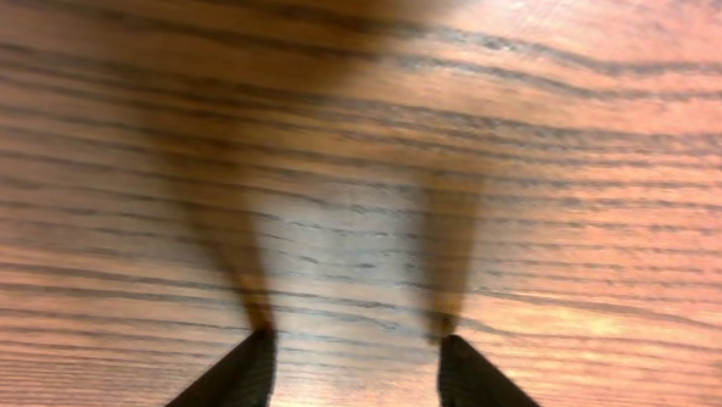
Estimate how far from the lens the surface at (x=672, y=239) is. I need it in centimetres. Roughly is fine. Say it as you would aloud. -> eight centimetres
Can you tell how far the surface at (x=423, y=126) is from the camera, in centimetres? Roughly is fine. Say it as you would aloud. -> six centimetres
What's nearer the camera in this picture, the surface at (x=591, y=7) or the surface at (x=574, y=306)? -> the surface at (x=591, y=7)
